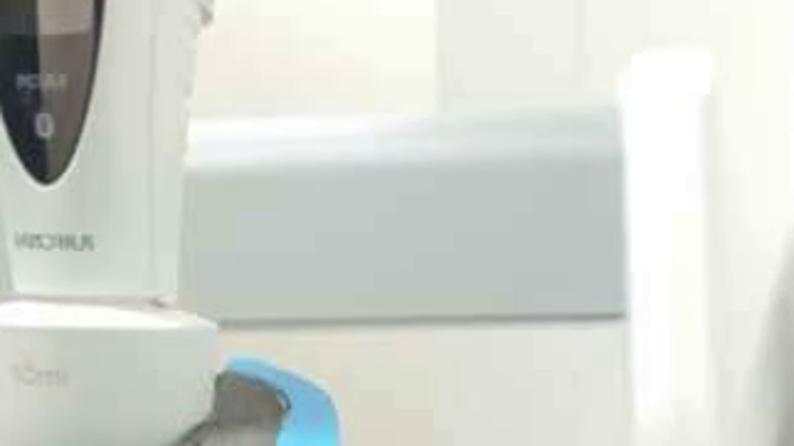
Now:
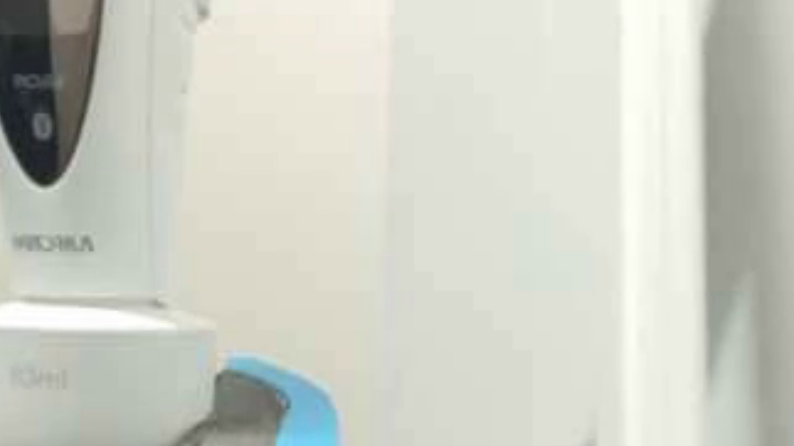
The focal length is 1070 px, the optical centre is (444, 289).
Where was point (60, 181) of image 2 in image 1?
moved
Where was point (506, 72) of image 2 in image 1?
[551, 420]
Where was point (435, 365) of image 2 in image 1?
out of view
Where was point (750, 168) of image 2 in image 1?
out of view
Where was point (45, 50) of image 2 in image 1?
moved
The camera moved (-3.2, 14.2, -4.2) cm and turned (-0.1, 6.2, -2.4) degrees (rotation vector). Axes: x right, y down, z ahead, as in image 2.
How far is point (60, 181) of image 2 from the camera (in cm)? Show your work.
Same point in image 1: it moved, so can't triangulate
Estimated depth: about 11.3 cm
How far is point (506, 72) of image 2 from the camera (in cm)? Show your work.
Same point in image 1: (551, 420)
Lens distortion: small
Without the rotation = (551, 420) rotated by (0.1, -6.2, 2.4) degrees = (429, 419)
Shift in y = 419 - 72 = 347 px
Pixels from centre = 419 - 289 = 130 px
Depth = (focal length * move down - pixels from centre * move ahead) / shift = (1070 * 14.2 - 130 * (-4.2)) / 347 = (15194 - (-546)) / 347 = 15740 / 347 = 45.4 cm
